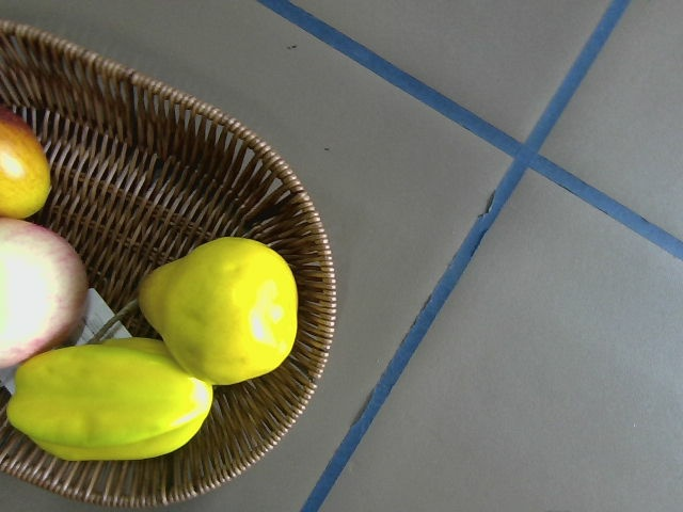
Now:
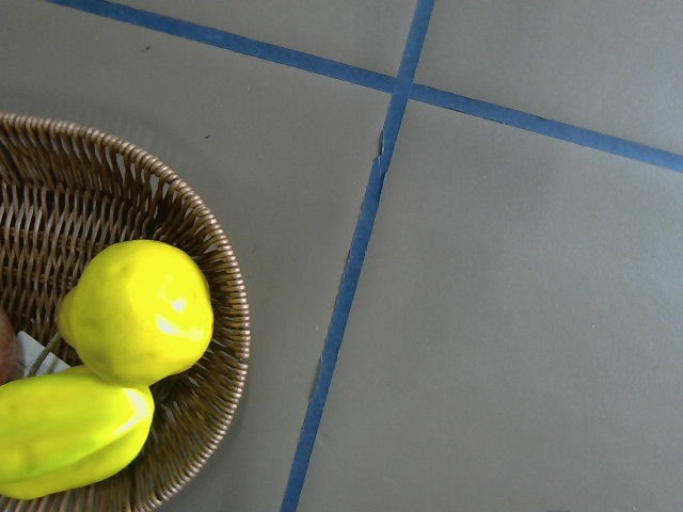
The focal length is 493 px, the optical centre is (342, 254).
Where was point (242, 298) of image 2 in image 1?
[331, 321]
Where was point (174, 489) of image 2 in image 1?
[213, 484]
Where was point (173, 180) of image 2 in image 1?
[299, 192]
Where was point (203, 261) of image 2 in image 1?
[297, 272]
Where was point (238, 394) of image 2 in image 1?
[300, 410]
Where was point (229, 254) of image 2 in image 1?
[331, 276]
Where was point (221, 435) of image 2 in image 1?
[272, 445]
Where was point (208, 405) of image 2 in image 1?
[263, 412]
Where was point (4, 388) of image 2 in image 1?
[80, 351]
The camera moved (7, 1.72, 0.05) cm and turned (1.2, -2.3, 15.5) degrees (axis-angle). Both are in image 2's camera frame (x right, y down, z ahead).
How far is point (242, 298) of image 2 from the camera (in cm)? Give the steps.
Match in image 1: (331, 321)
Lens distortion: small
Corrected for the turn = (331, 321) rotated by (-1.2, 2.3, -15.5) degrees = (370, 329)
Shift in x = 370 − 242 = 128 px
Pixels from centre = 370 − 342 = 28 px
Depth = (focal length × move right − pixels from centre × move ahead) ÷ shift = (493 × 7 − 28 × 0.05) ÷ 128 = (3451 − 1.4) ÷ 128 = 3449.6 ÷ 128 = 26.9 cm
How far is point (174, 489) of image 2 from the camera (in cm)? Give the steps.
Match in image 1: (213, 484)
Lens distortion: small
Corrected for the turn = (213, 484) rotated by (-1.2, 2.3, -15.5) degrees = (300, 519)
Shift in x = 300 − 174 = 126 px
Pixels from centre = 300 − 342 = -42 px
Depth = (focal length × move right − pixels from centre × move ahead) ÷ shift = (493 × 7 − (-42) × 0.05) ÷ 126 = (3451 − (-2.1)) ÷ 126 = 3453.1 ÷ 126 = 27.4 cm
